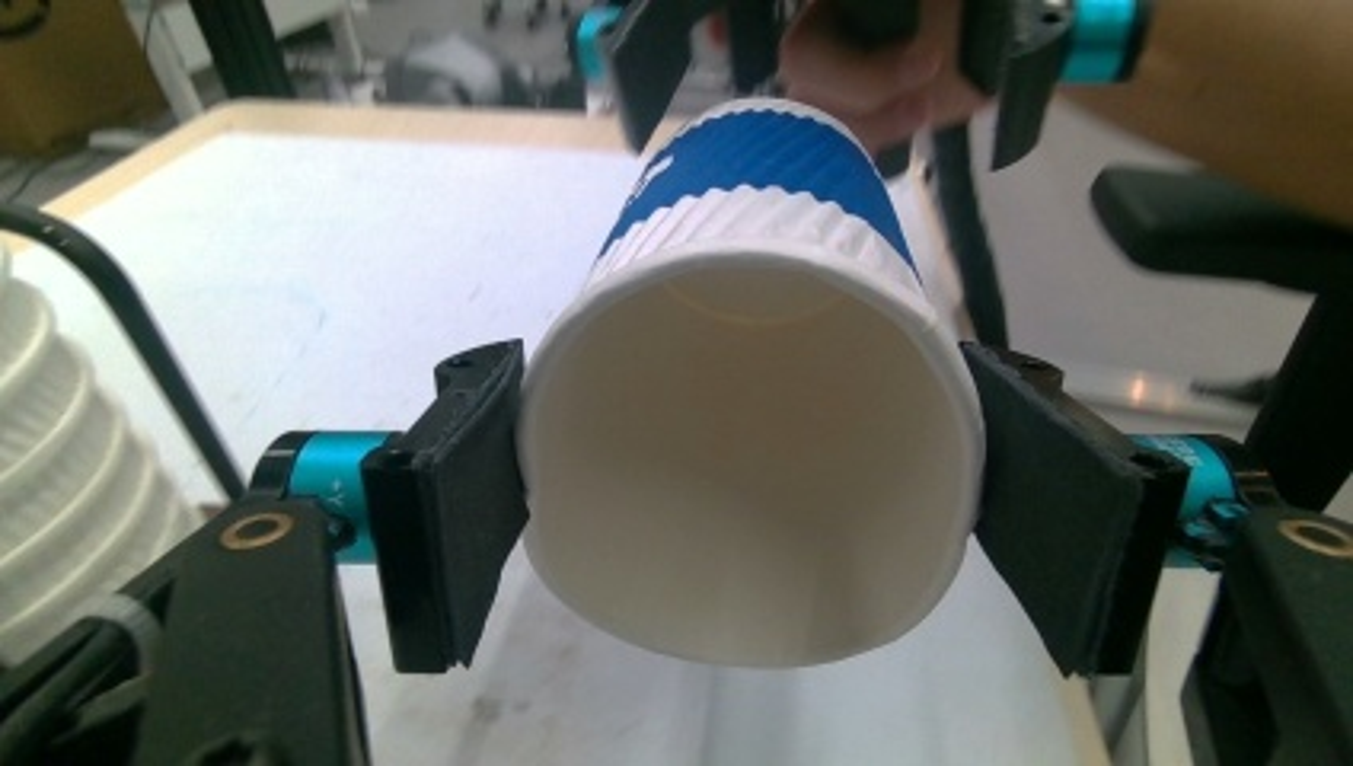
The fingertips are 11.9 centimetres off the table.
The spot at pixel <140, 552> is 6.0 centimetres above the table.
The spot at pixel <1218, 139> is 9.0 centimetres above the table.
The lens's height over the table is 20.0 centimetres.
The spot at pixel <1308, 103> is 10.9 centimetres above the table.
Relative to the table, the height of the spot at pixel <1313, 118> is 10.3 centimetres.
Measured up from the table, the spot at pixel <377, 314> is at 0.0 centimetres.
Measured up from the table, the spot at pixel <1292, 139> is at 9.4 centimetres.
